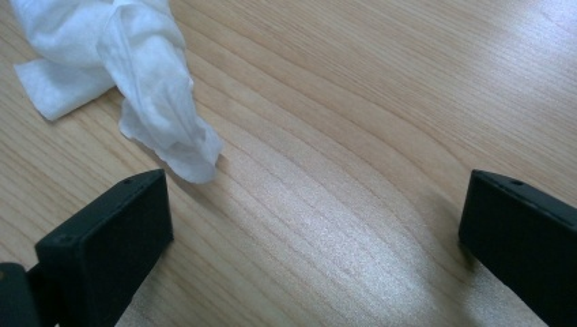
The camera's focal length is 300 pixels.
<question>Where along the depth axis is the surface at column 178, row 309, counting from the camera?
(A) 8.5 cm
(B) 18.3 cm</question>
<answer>(A) 8.5 cm</answer>
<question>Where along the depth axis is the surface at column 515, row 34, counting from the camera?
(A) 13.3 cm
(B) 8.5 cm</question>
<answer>(A) 13.3 cm</answer>
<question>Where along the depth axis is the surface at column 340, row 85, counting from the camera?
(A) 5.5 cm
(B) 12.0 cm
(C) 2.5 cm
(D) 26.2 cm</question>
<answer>(B) 12.0 cm</answer>
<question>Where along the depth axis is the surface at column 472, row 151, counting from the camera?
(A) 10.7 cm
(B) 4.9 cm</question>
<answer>(A) 10.7 cm</answer>
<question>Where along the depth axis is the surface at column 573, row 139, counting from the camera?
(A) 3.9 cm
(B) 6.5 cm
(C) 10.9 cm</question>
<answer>(C) 10.9 cm</answer>
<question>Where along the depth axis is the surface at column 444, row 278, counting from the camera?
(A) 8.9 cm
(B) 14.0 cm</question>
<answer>(A) 8.9 cm</answer>
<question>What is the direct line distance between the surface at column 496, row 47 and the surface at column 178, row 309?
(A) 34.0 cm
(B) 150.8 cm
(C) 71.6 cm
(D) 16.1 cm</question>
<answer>(D) 16.1 cm</answer>
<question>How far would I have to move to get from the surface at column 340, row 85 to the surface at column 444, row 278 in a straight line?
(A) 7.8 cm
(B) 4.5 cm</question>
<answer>(A) 7.8 cm</answer>
